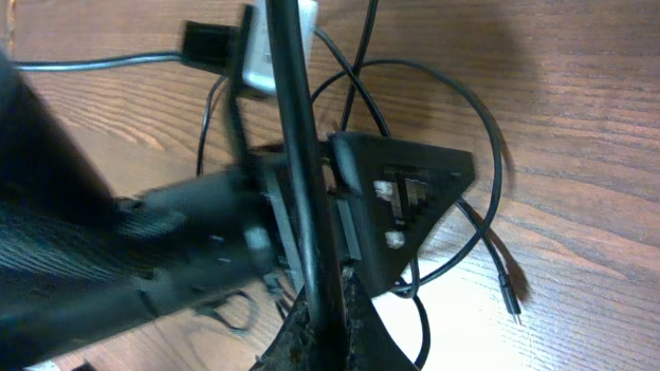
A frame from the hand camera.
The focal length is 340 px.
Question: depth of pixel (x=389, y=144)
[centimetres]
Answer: 14.2 centimetres.

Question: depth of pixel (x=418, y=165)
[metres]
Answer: 0.154 metres.

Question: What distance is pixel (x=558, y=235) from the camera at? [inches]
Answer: 8.7 inches.

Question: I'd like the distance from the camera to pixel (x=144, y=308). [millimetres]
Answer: 129 millimetres.

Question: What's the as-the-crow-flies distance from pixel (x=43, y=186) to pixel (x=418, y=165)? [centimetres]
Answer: 13.4 centimetres.

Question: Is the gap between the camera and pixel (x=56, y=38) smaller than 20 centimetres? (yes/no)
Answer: No.

